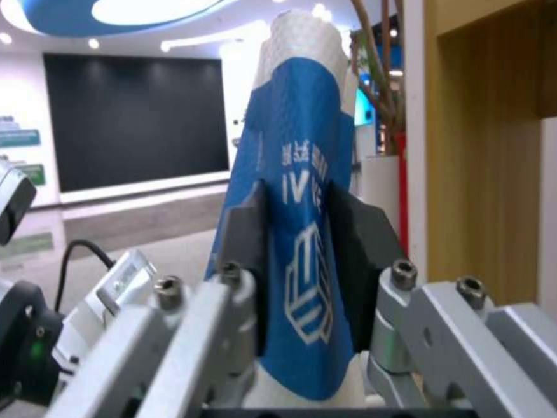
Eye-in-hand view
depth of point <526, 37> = 0.618 m
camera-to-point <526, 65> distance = 0.626 m
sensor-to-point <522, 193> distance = 0.652 m
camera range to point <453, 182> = 0.536 m
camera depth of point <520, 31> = 0.607 m
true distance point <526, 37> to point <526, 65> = 0.040 m
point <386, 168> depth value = 1.703 m
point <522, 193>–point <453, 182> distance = 0.240 m
